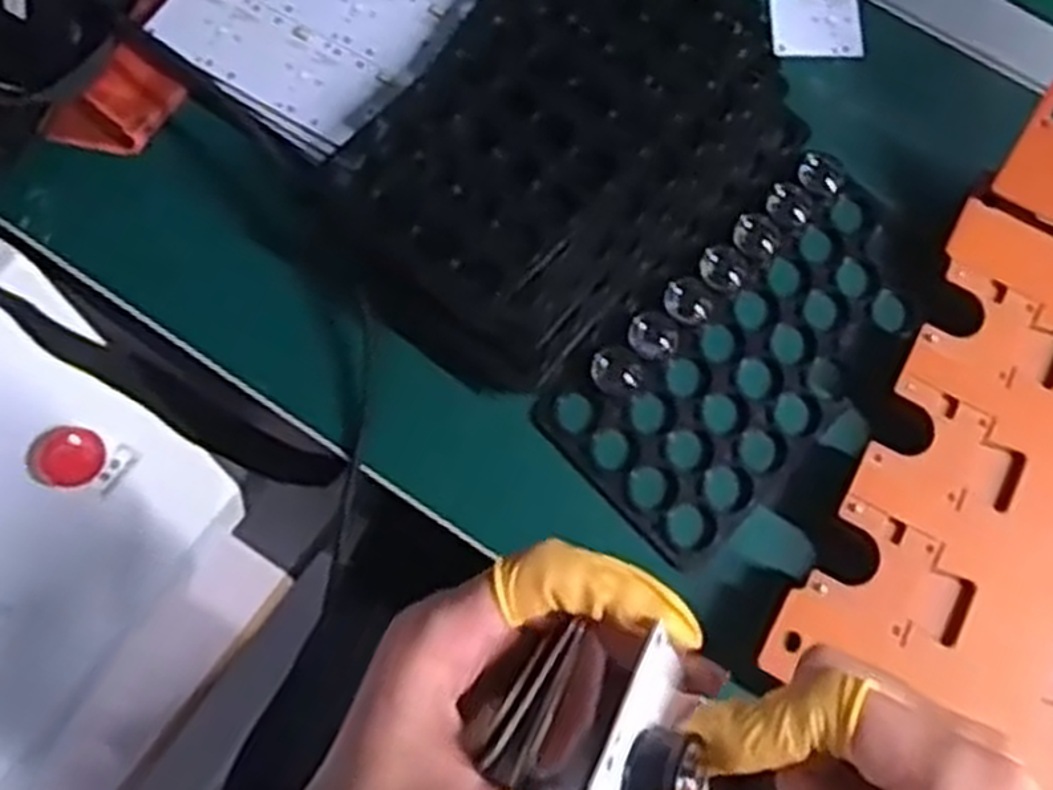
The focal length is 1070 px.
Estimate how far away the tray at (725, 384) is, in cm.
50.5
